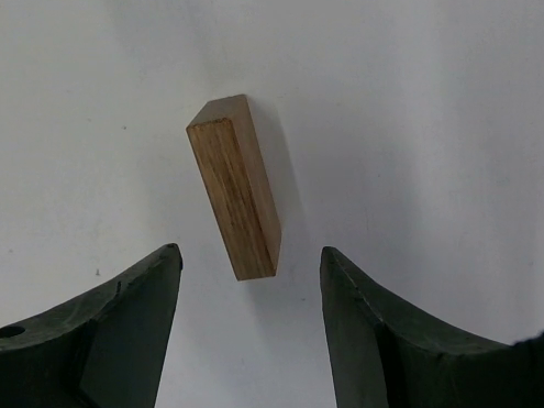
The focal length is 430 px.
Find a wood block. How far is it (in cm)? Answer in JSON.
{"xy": [222, 132], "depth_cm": 13.0}
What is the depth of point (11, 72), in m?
0.158
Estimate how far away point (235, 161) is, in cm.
13.3
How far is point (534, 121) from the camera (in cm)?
14.7
